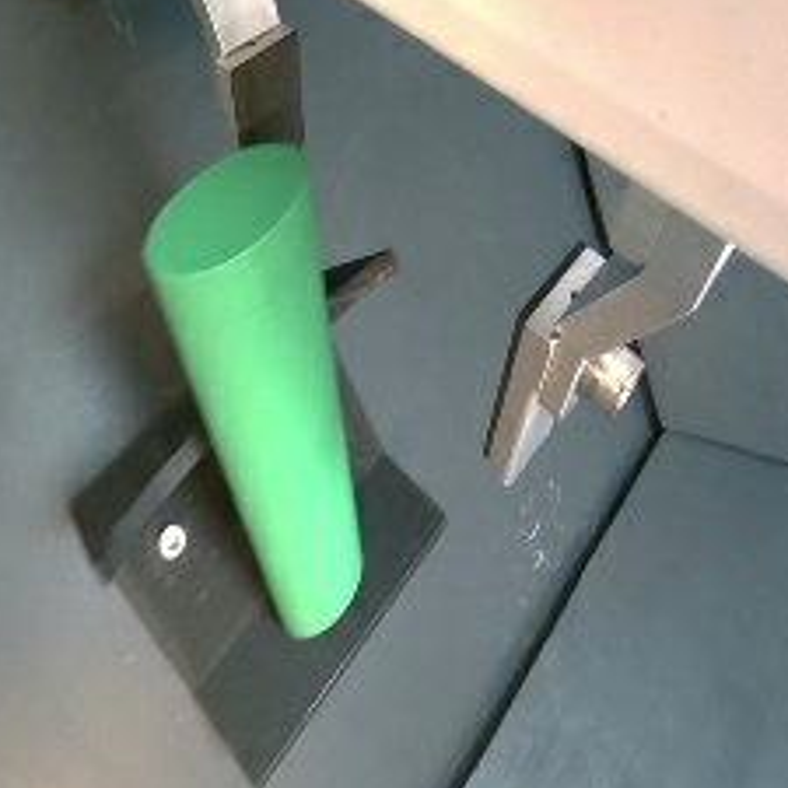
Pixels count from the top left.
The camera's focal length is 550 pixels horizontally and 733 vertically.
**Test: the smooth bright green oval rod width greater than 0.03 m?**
Yes.

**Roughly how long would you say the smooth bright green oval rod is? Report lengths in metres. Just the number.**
0.149

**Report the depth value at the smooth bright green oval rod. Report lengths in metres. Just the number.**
0.117

